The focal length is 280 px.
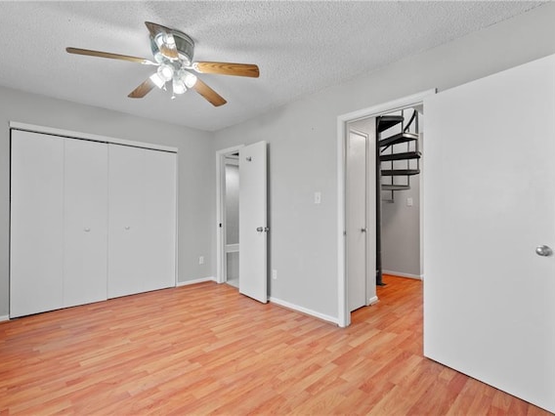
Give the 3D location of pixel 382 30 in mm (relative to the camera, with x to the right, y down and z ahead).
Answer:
(743, -1256, 1983)

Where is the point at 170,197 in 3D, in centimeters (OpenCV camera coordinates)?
(-158, -15, 413)

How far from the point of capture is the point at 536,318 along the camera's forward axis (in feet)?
5.30

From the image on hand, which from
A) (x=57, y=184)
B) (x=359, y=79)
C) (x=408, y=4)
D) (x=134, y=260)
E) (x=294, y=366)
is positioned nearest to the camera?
(x=408, y=4)

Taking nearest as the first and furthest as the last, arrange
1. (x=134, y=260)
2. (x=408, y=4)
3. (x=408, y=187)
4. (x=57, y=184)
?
(x=408, y=4) → (x=57, y=184) → (x=134, y=260) → (x=408, y=187)

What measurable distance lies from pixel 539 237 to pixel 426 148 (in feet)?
2.96

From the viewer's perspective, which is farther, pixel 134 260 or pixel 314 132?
pixel 134 260

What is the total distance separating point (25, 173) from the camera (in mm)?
3024

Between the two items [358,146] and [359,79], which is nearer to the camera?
[359,79]

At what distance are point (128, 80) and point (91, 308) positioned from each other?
257 centimetres

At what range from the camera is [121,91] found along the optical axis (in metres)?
3.00

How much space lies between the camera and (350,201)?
9.99 ft

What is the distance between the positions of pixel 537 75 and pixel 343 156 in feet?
4.77

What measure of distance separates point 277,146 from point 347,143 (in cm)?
97

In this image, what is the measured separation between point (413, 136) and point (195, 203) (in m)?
3.34

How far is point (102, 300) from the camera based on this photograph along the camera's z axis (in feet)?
11.5

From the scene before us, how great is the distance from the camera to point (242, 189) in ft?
12.6

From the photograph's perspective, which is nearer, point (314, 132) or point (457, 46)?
point (457, 46)

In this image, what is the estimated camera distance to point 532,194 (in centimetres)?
164

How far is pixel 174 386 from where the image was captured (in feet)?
6.02

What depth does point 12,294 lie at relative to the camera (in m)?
2.95

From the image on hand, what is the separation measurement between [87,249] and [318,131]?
3074mm

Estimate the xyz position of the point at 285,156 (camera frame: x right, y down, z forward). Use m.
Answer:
(0.10, -0.61, 3.34)
